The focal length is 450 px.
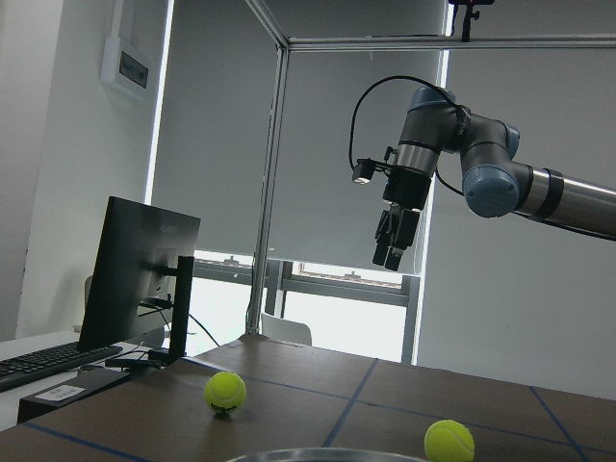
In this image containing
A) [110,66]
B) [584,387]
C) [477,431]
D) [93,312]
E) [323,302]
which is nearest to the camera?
[477,431]

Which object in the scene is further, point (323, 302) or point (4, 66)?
point (323, 302)

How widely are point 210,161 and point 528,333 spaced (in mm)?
2036

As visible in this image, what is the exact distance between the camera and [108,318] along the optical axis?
3.044 ft

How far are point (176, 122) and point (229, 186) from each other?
0.554 meters

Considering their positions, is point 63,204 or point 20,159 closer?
point 20,159

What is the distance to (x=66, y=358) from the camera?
1.180m

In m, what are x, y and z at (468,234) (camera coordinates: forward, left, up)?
(2.329, -0.835, -0.007)

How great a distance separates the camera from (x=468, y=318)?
7.509ft

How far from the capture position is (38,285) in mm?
2069

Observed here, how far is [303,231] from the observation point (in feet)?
8.556

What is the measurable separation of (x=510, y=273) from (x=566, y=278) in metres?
0.257

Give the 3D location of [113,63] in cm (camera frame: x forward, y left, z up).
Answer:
(237.0, 103.6, 90.3)

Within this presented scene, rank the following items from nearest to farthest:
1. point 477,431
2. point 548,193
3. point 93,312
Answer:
point 548,193 → point 477,431 → point 93,312

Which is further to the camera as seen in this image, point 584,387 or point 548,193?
point 584,387

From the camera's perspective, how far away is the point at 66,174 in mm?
2179

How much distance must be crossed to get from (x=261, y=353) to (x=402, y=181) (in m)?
0.608

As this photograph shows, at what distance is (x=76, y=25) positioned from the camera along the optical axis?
215.4 centimetres

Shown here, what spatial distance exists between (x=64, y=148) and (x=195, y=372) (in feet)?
5.584

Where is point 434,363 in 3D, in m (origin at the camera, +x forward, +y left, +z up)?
(2.312, -0.654, -0.675)

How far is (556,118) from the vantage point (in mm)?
2281

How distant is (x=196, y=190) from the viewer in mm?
2806

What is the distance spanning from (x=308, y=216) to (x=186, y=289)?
153.7 cm
